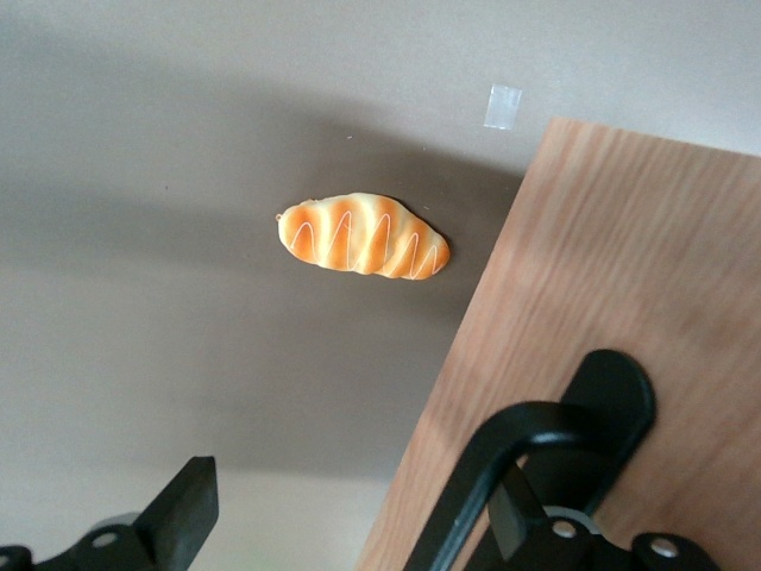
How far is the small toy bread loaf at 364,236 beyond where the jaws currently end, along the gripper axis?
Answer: about 0.183 metres
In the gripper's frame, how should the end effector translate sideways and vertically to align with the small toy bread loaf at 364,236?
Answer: left by 0.001 metres, then up by 0.064 metres
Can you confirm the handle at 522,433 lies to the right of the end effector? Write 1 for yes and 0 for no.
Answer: 1
